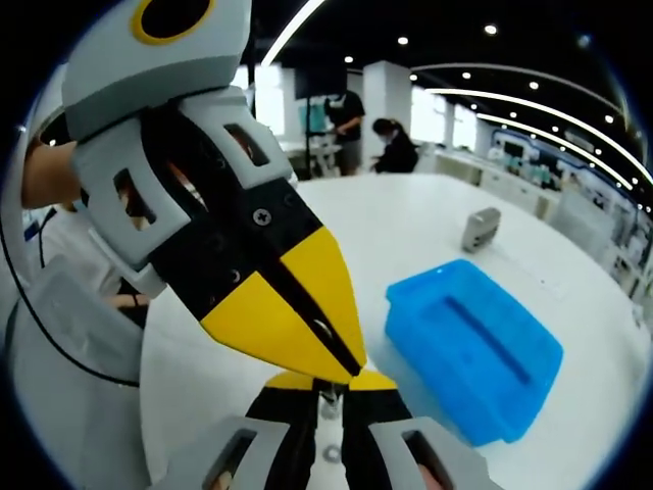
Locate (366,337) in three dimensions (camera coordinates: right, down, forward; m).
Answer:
(0.036, 0.077, 0.200)

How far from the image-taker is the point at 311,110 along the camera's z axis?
1435 millimetres

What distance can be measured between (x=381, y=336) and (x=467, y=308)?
0.113 meters

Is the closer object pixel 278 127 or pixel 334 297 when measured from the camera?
pixel 334 297

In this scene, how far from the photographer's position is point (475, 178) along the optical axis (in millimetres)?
2487

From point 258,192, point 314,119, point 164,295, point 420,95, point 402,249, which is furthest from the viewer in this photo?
point 420,95

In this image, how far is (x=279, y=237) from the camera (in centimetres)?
6.2

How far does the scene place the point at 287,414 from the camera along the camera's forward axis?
0.200 ft

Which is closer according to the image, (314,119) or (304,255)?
(304,255)

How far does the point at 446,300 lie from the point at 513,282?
0.163 m

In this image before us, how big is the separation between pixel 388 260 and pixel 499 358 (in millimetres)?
207

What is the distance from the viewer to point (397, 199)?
1.793 ft

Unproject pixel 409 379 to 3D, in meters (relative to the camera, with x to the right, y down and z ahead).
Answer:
(0.070, 0.105, 0.158)

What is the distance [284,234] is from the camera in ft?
0.206

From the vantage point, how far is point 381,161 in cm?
182.9

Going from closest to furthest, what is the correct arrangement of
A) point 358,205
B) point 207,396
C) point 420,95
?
point 207,396
point 358,205
point 420,95

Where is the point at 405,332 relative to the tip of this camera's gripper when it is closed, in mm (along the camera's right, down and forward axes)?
(60, 0, 42)

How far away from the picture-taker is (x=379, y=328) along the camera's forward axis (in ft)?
0.685

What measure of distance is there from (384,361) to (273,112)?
399.9cm

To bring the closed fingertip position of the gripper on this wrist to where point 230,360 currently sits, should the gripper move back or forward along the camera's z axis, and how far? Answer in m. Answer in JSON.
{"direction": "forward", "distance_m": 0.046}

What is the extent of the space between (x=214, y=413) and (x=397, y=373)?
0.534 feet

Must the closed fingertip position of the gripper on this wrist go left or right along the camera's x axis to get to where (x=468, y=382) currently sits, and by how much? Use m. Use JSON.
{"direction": "right", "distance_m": 0.090}

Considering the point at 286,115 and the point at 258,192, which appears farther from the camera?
the point at 286,115

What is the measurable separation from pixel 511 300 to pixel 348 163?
2504 millimetres

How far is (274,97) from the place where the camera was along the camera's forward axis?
9.380 ft

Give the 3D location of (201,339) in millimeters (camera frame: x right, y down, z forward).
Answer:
(-137, 85, 187)

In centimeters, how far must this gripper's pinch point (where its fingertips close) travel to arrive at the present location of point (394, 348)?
8.7
